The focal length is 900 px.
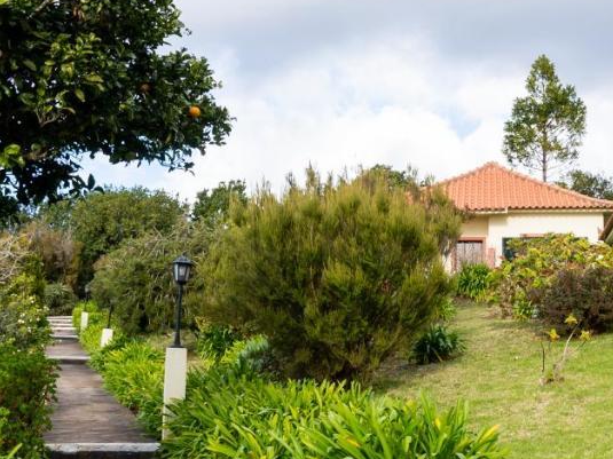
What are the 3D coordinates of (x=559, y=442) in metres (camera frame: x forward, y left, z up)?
(8.69, -2.52, -2.13)

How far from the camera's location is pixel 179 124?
7575 millimetres

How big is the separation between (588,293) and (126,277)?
14.2m

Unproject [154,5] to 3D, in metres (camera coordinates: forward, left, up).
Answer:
(7.13, 1.10, 1.67)

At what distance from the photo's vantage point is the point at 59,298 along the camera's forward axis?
4290cm

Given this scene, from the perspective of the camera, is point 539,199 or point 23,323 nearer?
point 23,323

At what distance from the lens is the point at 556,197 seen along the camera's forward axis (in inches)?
1157

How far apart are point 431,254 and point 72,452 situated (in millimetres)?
4912

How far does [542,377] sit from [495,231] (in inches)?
671

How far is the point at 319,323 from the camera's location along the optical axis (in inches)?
452

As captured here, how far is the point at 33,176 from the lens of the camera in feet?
24.9

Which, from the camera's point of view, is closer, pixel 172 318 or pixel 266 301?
pixel 266 301

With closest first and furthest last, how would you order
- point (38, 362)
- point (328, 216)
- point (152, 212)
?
point (38, 362) < point (328, 216) < point (152, 212)

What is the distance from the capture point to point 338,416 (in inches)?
211

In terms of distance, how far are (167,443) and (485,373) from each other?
4919 mm

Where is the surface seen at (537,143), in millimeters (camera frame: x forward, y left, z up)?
(39923, -10427, 3902)

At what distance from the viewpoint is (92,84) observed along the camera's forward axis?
6367 mm

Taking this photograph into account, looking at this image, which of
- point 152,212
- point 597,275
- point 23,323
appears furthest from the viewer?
point 152,212

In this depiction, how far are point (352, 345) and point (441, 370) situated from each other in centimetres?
240

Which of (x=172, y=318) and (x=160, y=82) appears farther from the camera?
(x=172, y=318)

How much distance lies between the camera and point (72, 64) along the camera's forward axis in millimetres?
6303

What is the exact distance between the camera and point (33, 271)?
33.1 m

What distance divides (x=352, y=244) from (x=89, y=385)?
9354mm
